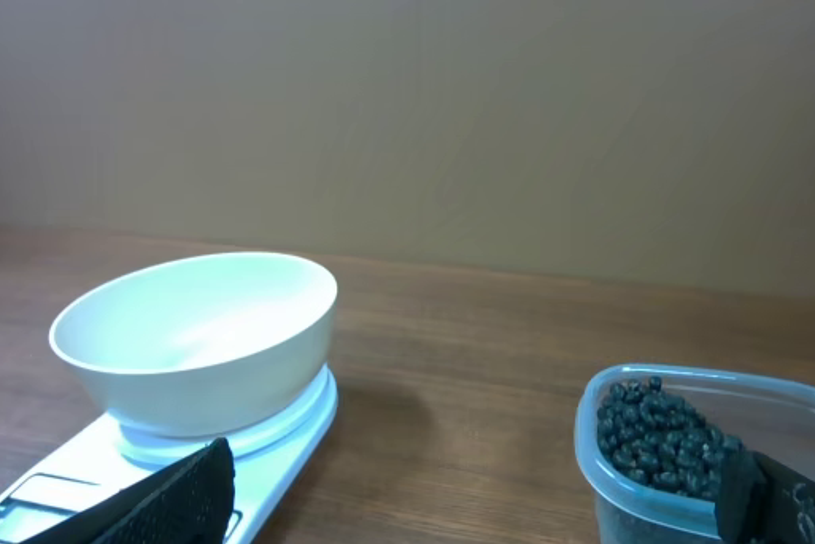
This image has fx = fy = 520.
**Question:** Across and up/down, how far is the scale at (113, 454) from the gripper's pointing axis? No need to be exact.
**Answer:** left by 23 cm and down by 16 cm

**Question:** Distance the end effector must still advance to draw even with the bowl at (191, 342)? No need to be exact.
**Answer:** 26 cm

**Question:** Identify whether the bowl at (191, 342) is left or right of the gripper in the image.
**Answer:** left

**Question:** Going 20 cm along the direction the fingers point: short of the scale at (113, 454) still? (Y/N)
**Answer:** N

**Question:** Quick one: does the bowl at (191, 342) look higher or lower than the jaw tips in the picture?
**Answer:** higher

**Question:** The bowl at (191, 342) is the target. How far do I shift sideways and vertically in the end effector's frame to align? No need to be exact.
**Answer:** left by 23 cm and down by 13 cm

